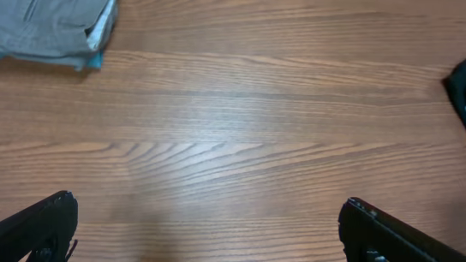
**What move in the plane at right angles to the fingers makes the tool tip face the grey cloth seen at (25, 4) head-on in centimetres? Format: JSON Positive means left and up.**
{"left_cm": 26.9, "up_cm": 3.2}

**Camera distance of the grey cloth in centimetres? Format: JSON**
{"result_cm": 40.0}

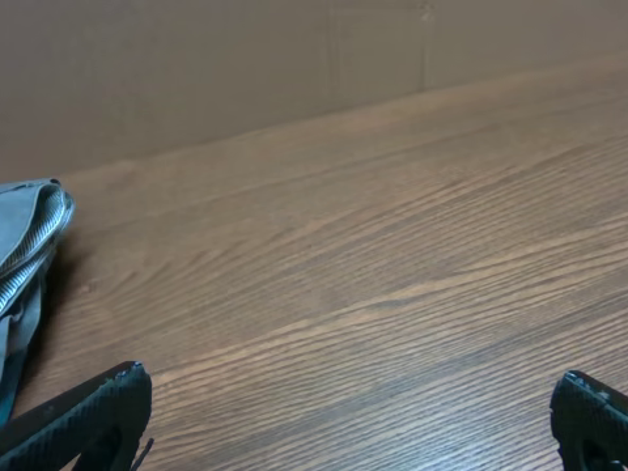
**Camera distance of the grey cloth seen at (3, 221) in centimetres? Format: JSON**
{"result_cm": 29.9}

